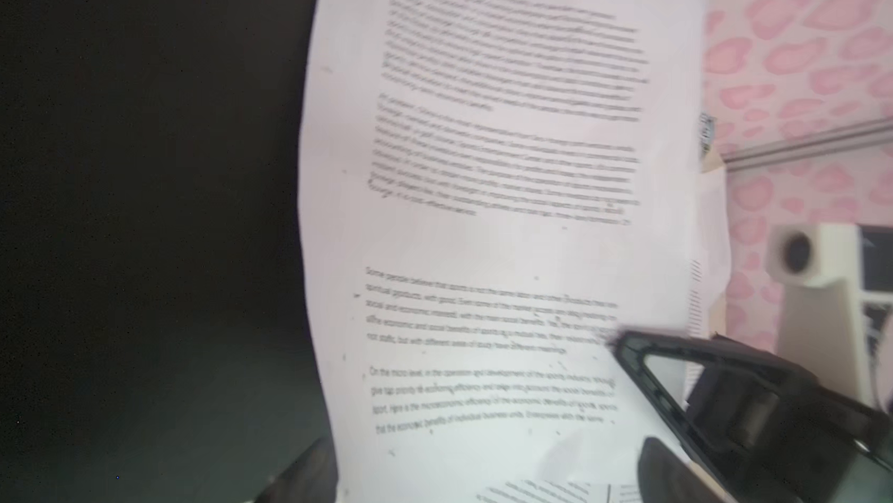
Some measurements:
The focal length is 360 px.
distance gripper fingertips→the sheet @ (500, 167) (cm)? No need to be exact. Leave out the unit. 14
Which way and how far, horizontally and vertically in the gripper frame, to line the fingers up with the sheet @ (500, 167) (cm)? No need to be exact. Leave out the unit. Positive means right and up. (1, 4)
